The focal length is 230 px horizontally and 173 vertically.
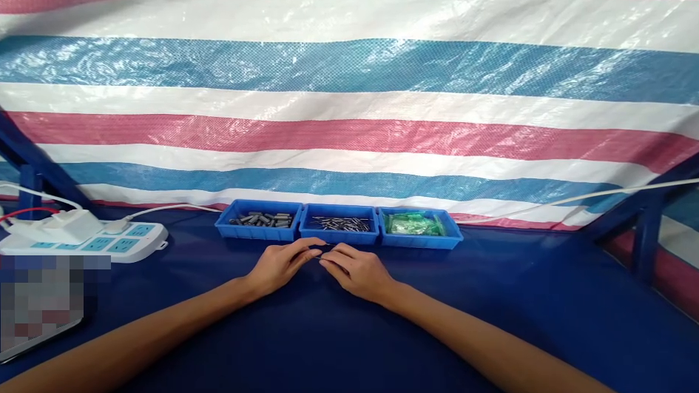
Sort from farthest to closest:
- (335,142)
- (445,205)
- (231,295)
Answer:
(445,205)
(335,142)
(231,295)

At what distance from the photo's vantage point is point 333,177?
442mm

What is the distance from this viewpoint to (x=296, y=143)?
1.240ft

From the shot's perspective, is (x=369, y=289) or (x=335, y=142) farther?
(x=335, y=142)

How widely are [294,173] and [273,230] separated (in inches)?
5.85

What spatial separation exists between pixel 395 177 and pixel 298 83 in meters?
0.268

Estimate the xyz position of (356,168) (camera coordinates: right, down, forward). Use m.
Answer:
(0.012, -0.069, 0.426)

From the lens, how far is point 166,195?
46.5cm

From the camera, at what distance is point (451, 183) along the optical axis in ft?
1.514

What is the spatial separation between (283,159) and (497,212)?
0.480 meters

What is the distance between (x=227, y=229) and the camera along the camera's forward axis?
42.8cm

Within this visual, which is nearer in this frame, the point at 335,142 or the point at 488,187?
the point at 335,142

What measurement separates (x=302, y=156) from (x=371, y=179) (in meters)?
0.142

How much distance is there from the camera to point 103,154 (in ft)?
1.304

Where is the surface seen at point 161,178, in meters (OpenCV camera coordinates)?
(-0.366, -0.047, 0.428)

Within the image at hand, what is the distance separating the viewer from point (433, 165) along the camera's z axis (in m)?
0.418

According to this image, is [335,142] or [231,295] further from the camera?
[335,142]

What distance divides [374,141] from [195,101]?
29.6 cm

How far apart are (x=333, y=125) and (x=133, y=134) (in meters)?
0.351

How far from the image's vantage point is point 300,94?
0.986 ft

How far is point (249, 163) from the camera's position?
0.407m

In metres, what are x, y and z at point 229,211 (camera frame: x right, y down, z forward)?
(-0.238, 0.038, 0.451)

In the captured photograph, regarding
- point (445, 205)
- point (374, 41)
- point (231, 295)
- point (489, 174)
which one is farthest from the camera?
point (445, 205)
